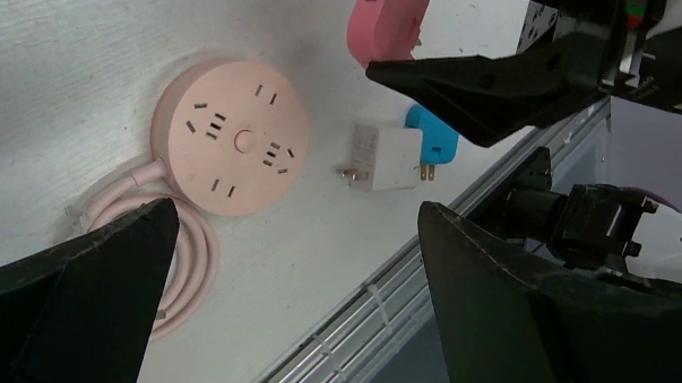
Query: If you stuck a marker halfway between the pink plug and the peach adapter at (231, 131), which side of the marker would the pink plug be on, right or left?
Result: right
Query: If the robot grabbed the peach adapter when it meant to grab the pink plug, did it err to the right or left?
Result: left
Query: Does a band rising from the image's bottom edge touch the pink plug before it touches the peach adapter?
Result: no
